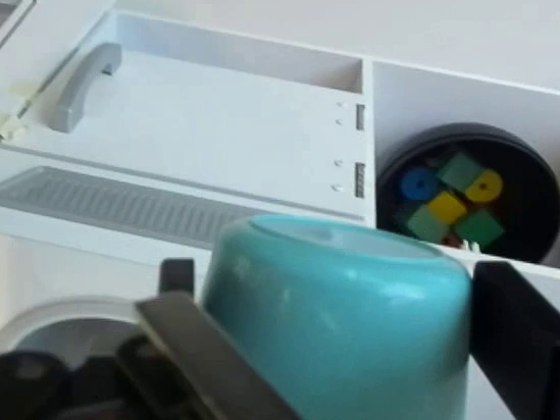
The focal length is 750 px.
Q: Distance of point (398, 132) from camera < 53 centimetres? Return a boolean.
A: false
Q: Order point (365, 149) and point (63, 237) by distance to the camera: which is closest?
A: point (63, 237)
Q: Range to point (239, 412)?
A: 9.5 centimetres
